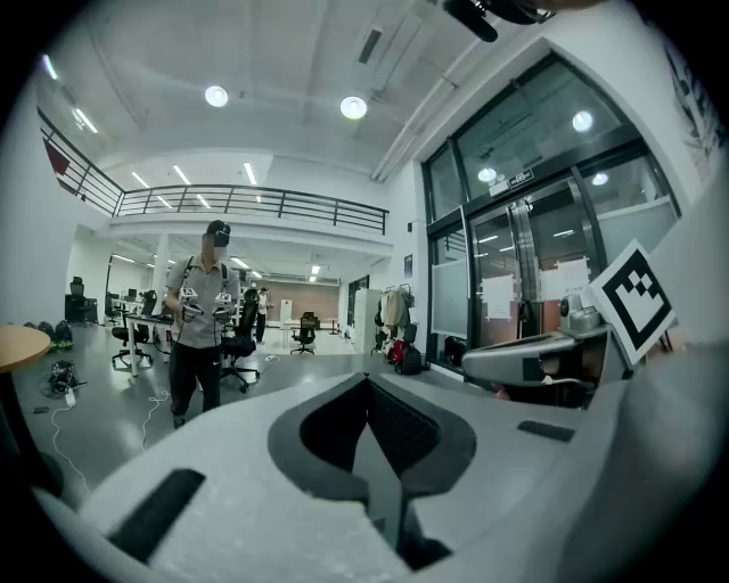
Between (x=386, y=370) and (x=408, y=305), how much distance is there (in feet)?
4.044

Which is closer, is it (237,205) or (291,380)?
(291,380)

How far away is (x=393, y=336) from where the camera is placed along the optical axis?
3.506m

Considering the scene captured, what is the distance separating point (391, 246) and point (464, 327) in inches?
104.35

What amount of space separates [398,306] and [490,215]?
6.897 ft

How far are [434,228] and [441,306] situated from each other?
156.8 centimetres

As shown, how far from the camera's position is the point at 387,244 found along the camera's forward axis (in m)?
4.203

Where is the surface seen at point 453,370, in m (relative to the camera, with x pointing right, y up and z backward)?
(1.468, -1.314, -2.476)

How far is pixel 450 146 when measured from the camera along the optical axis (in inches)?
104.86

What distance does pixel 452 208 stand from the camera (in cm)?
290.7

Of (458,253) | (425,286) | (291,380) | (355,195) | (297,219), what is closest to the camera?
(291,380)

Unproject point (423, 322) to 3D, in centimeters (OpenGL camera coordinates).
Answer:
(113.4, -62.2, -317.2)

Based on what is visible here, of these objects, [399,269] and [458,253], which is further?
[399,269]

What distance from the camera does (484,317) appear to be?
84.23 inches

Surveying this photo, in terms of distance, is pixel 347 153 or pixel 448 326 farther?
pixel 347 153

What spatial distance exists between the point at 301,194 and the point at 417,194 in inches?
109.32

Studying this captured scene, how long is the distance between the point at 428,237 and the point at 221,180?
7.768m

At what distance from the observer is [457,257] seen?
2.774m

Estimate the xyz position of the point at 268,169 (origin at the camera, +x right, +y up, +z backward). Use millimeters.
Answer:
(-2572, 3272, -3695)

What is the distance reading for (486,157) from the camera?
206.7 centimetres

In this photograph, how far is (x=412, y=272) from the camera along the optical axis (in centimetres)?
337.5

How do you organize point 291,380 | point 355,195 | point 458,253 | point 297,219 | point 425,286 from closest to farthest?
1. point 291,380
2. point 458,253
3. point 425,286
4. point 297,219
5. point 355,195

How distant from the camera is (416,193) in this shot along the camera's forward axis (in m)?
3.439
